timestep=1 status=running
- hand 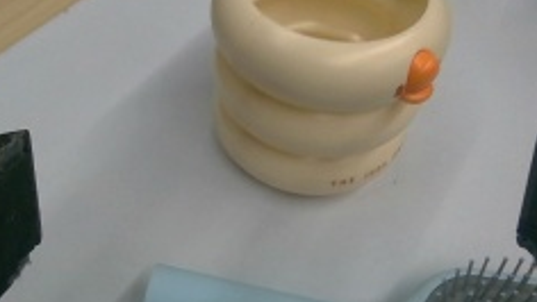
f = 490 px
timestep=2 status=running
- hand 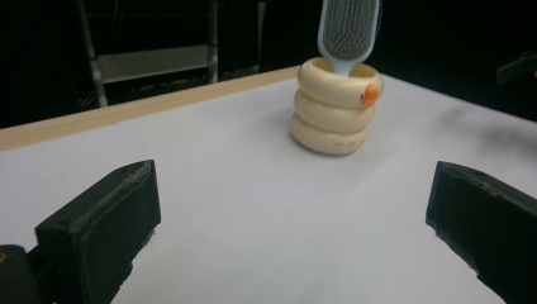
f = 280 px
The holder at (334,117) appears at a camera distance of 12.3 in.
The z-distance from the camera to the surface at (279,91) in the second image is 20.3 in.
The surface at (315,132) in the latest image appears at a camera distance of 13.0 in.
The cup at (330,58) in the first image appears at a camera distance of 7.2 in.
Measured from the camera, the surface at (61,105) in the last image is 48.8 in away.
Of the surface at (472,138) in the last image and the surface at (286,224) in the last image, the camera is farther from the surface at (472,138) in the last image.
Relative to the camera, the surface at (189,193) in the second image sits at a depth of 10.2 in.
